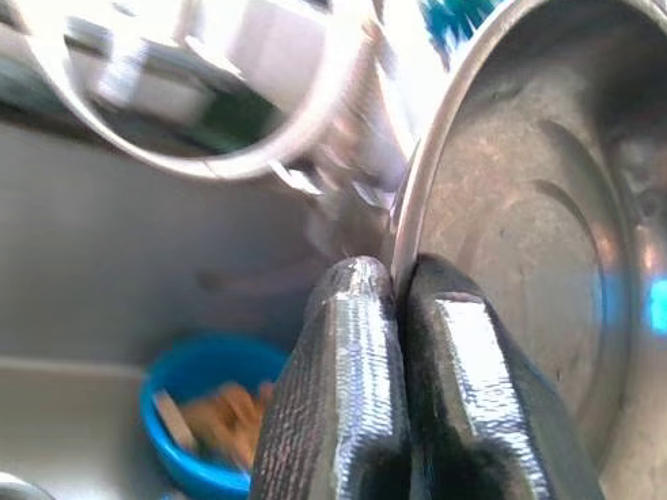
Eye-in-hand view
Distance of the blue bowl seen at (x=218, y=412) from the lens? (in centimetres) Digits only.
47.9
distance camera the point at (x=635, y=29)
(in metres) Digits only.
0.153
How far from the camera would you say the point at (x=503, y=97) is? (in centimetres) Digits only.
15.1
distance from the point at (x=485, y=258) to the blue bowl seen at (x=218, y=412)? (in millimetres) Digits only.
387
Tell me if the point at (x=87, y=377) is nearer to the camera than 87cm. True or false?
True.
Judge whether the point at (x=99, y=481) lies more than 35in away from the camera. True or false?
False.
